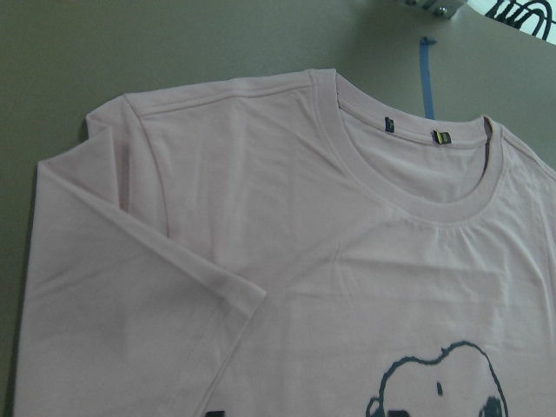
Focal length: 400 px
Is it the spot at pixel (448, 152) or the spot at pixel (76, 113) that's closer to the camera? Answer: spot at pixel (76, 113)
What's the depth to the spot at pixel (260, 20), in cm? A rough figure will do. Answer: 29
What's the depth of the spot at pixel (111, 294) in this frame, in cm? A rough figure will do. Answer: 21
Report the depth value at the spot at pixel (388, 289). Report lengths in cm. A rough figure will do. Answer: 28
how far away is the spot at pixel (63, 51) from the camera in this shot
Report lengths in cm. A rough figure will do. Answer: 23
Determine the distance from the spot at pixel (281, 296) to the spot at pixel (260, 20). Report lengths in cm. A rough figure will do. Answer: 20
